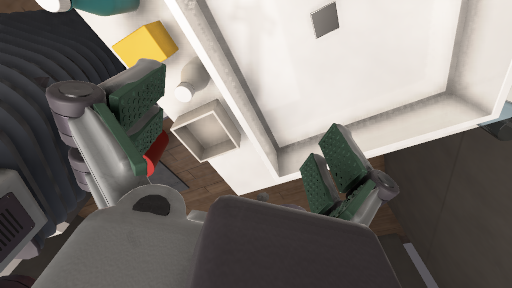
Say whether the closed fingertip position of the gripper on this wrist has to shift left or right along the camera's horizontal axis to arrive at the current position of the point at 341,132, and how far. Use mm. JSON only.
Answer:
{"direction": "right", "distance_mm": 64}

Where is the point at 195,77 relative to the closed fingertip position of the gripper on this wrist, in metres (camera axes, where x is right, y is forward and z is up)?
(-0.098, 0.192, 0.103)

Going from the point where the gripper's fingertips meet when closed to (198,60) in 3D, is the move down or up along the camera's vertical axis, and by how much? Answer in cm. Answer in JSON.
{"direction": "up", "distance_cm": 14.8}

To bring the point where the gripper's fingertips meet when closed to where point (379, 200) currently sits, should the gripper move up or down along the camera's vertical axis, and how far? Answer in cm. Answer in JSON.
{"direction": "down", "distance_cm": 4.0}

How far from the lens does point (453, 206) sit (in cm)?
89.4

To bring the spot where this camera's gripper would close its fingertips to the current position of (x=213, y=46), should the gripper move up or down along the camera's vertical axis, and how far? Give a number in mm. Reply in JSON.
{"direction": "up", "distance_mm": 160}

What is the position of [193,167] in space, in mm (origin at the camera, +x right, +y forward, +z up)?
(-551, 1659, -207)

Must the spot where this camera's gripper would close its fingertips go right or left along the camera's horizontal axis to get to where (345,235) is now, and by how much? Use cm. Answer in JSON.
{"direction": "right", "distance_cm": 2.2}

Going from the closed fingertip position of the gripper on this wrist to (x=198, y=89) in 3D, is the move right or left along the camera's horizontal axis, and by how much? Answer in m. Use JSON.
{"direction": "left", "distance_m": 0.096}

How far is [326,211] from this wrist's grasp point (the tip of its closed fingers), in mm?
79

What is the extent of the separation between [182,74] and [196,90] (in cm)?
3.7

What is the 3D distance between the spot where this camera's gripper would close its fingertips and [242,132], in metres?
0.374

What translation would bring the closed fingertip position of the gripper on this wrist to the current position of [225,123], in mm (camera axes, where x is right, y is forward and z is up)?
(-64, 302, 35)

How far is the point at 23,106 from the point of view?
1.127ft

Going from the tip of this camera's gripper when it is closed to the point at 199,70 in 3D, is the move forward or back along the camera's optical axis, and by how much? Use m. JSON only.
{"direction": "forward", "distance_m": 0.204}

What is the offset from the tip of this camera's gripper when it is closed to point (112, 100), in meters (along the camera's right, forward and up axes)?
(-0.049, -0.062, 0.005)

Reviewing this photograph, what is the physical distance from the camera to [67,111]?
6.4 cm

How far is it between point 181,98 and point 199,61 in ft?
0.327

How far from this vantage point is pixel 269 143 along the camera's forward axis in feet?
1.639

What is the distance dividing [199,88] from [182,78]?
0.032 m
